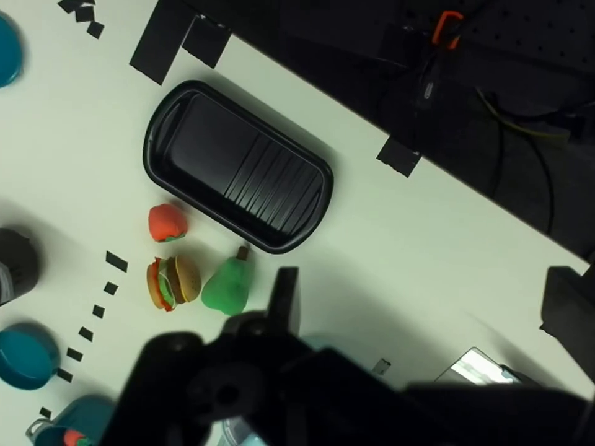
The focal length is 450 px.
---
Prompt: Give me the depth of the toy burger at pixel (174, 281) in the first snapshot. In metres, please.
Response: 0.66 m

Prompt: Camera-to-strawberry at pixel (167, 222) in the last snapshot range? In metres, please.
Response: 0.66 m

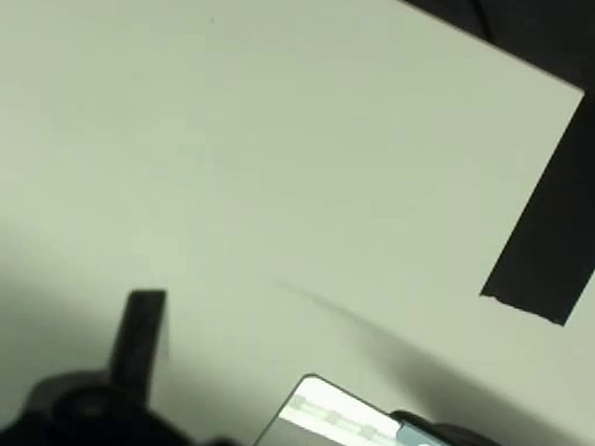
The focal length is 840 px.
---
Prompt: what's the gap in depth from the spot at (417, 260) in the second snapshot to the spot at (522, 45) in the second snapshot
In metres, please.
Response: 0.80 m

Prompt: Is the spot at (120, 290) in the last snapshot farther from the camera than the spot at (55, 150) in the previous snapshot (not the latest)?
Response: no

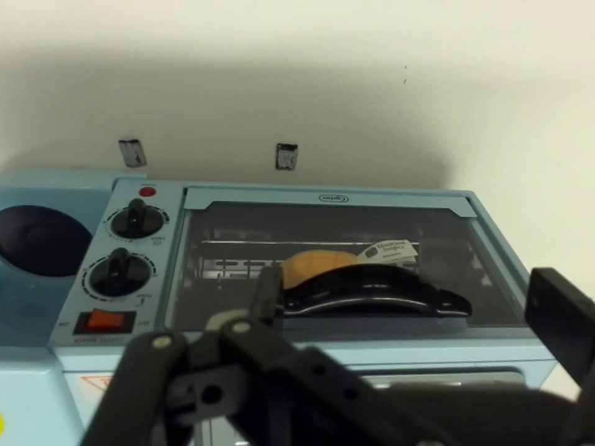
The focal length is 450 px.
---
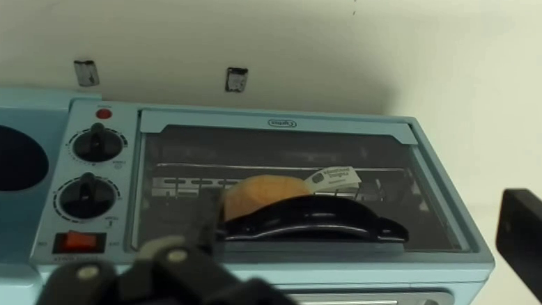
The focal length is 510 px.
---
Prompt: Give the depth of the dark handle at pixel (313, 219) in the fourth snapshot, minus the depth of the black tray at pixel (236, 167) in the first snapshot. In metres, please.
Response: -0.31 m

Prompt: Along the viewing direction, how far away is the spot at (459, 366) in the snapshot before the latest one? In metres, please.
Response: 0.28 m

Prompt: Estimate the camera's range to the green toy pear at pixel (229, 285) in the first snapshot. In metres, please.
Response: 0.65 m

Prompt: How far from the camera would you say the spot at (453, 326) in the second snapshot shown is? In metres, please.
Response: 0.46 m

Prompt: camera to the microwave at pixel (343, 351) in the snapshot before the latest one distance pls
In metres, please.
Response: 0.26 m

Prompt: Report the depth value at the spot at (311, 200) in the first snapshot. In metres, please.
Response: 0.63 m

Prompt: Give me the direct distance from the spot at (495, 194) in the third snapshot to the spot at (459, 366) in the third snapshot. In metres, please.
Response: 0.23 m

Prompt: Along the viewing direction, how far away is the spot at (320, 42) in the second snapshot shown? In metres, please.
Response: 0.40 m

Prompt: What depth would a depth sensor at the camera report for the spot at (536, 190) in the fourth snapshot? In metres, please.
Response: 0.63 m

